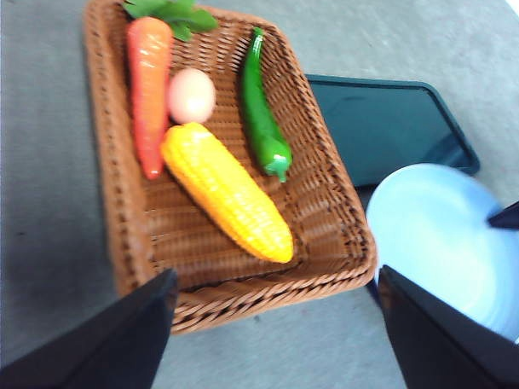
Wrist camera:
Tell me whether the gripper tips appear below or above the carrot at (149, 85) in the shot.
The gripper tips appear below the carrot at (149, 85) in the shot.
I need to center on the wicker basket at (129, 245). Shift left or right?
Hmm, left.
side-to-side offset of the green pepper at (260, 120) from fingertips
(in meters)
Something like 0.019 meters to the left.
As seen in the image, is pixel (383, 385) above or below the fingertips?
Pixel (383, 385) appears below the fingertips in the image.
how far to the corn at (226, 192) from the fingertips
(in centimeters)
It measures 17.9 centimeters.
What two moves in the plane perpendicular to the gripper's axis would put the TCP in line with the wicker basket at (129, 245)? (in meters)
Shift 0.093 meters to the left and 0.047 meters down.
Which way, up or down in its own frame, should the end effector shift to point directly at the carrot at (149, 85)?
In the end effector's frame, the vertical direction toward the carrot at (149, 85) is up.
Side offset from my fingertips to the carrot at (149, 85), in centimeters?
Close to 11.0 centimeters to the left.
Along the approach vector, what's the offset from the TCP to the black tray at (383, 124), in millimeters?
About 405 millimeters along the axis.
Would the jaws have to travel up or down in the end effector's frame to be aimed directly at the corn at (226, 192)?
For pointing at the corn at (226, 192), the required vertical shift in the gripper's own frame is down.
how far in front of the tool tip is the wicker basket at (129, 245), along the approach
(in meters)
Something like 0.105 meters.
